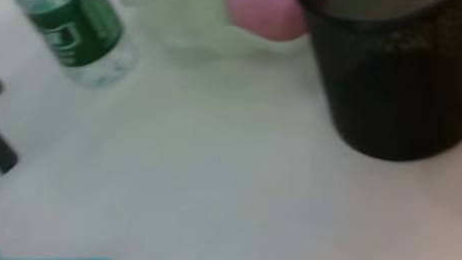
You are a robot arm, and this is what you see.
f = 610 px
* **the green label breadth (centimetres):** 5.3
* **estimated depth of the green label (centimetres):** 42.6
